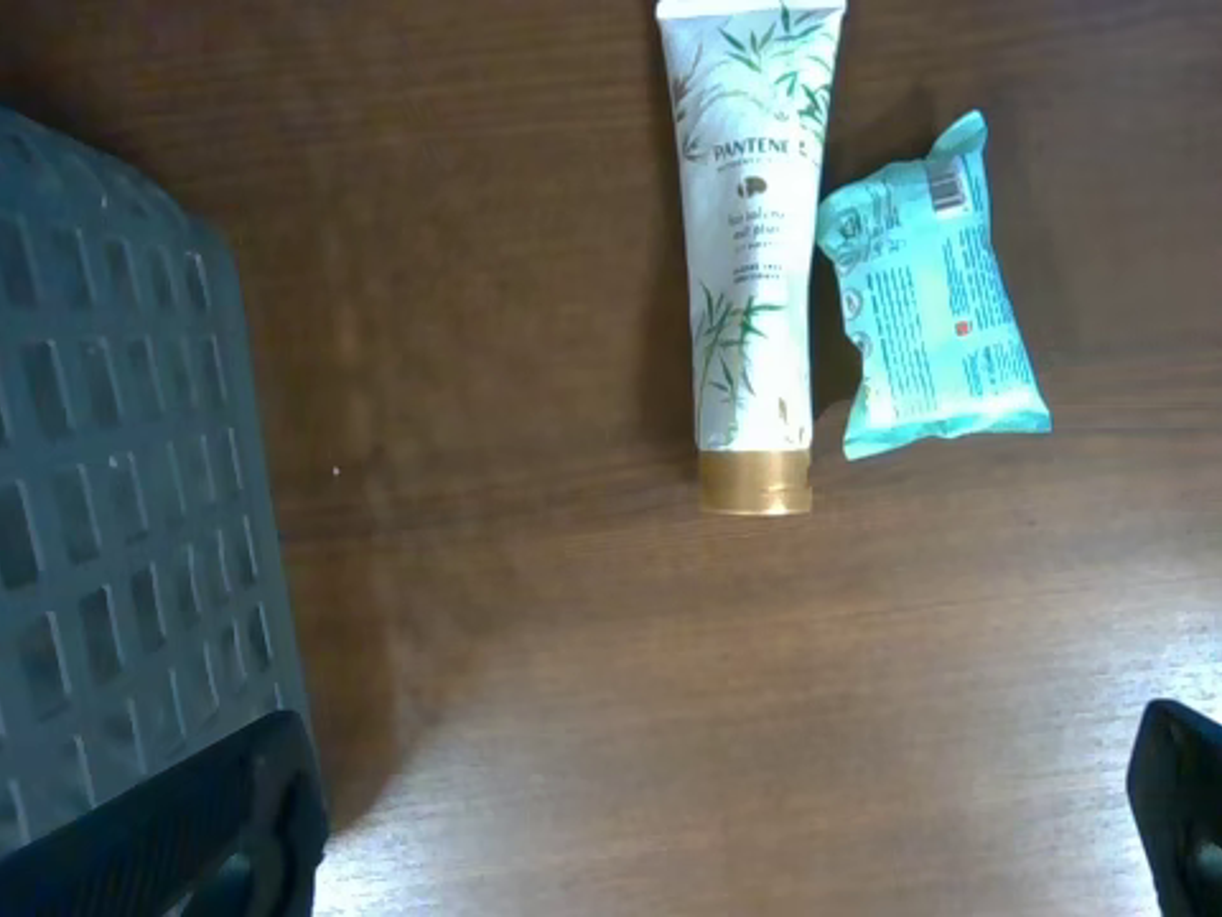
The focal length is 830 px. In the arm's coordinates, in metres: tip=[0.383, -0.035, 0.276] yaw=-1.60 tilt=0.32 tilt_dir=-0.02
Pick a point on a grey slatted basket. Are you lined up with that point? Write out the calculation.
Grey slatted basket: at (103, 615)
Where the gripper would land: (731, 464)
Offset right in the image ~ -0.186 m
Offset up in the image ~ -0.034 m
Image right, in the arm's axes = (cos(yaw), sin(yaw)) = (cos(-1.60), sin(-1.60)) = (-0.029, -1.000)
Image up, in the arm's axes = (-sin(yaw), cos(yaw)) = (1.000, -0.029)
Move = offset right * image right + offset up * image up = -0.186 * (-0.029, -1.000) + (-0.034) * (1.000, -0.029) = (-0.029, 0.187) m
Target = tip + move = (0.383, -0.035) + (-0.029, 0.187) = (0.354, 0.152) m
Length of the move = sqrt((-0.029)**2 + 0.187**2) = 0.189 m
Lined up (within 0.02 m)? 0.189 >= 0.02, so no
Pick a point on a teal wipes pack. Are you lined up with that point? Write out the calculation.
Teal wipes pack: at (907, 240)
Where the gripper would land: (731, 464)
Offset right in the image ~ 0.069 m
Offset up in the image ~ 0.089 m
Image right, in the arm's axes = (cos(yaw), sin(yaw)) = (cos(-1.60), sin(-1.60)) = (-0.029, -1.000)
Image up, in the arm's axes = (-sin(yaw), cos(yaw)) = (1.000, -0.029)
Move = offset right * image right + offset up * image up = 0.069 * (-0.029, -1.000) + 0.089 * (1.000, -0.029) = (0.087, -0.072) m
Target = tip + move = (0.383, -0.035) + (0.087, -0.072) = (0.470, -0.107) m
Length of the move = sqrt(0.087**2 + (-0.072)**2) = 0.113 m
Lined up (within 0.02 m)? 0.113 >= 0.02, so no
